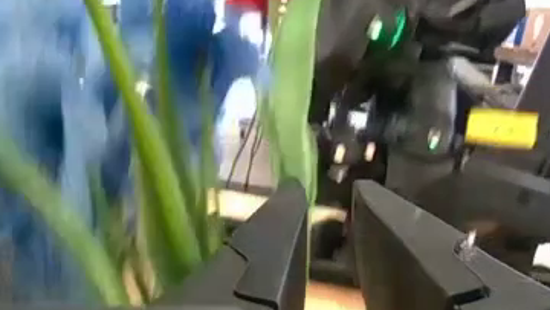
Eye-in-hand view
**How far away from the viewer does the spot at pixel <344, 286> sit? Report lengths in mm. Roughly is fine. Digits only.**
493

**How far away from the viewer does the spot at pixel <410, 124> sit? Report lengths in mm. Roughly is fine. Digits only.**
296

**How far away from the viewer does the spot at pixel <540, 257> sit? Report lengths in mm. Roughly is fine. Digits only.**
530

**How far away from the viewer does the spot at pixel <327, 165> sit? Report lengths in mm. Roughly is fine. Digits only.**
279

**How far away from the viewer does the spot at pixel <355, 23> sit? Report lengths in mm. Roughly is fine. Digits only.**
254

**How far away from the viewer does the spot at pixel <422, 80> sit? Report lengths in mm. Roughly is fine. Digits only.**
305

**Please give distance of the spot at pixel <344, 286> from the spot at pixel <491, 271>. Report lengths in mm. Roughly is fine. Digits only.**
444

